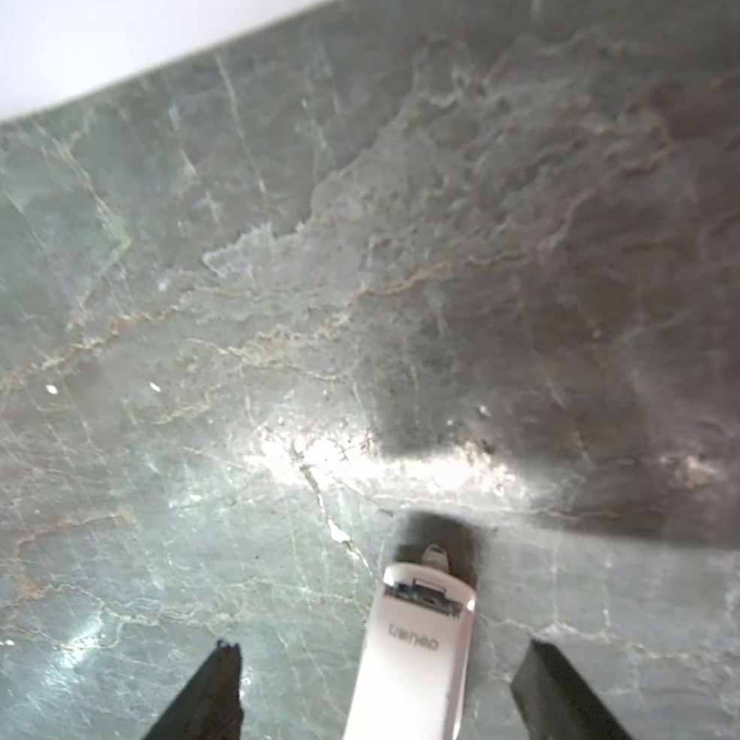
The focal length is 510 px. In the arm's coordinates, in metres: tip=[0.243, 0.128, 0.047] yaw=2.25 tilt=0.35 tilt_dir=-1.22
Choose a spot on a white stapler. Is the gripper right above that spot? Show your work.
White stapler: pixel (405, 723)
Spot straight below the gripper: (421, 574)
Offset right in the picture ≈ 0.003 m
Offset up in the picture ≈ -0.024 m
Picture right, in the arm's axes = (cos(yaw), sin(yaw)) = (cos(2.25), sin(2.25)) = (-0.628, 0.778)
Picture up, in the arm's axes = (-sin(yaw), cos(yaw)) = (-0.778, -0.628)
Move = offset right * picture right + offset up * picture up = 0.003 * (-0.628, 0.778) + (-0.024) * (-0.778, -0.628) = (0.017, 0.017) m
Target = tip + move = (0.243, 0.128) + (0.017, 0.017) = (0.260, 0.145) m
Distance to move = sqrt(0.017^2 + 0.017^2) = 0.024 m
Lined up (within 0.02 m)? 0.024 >= 0.02, so no
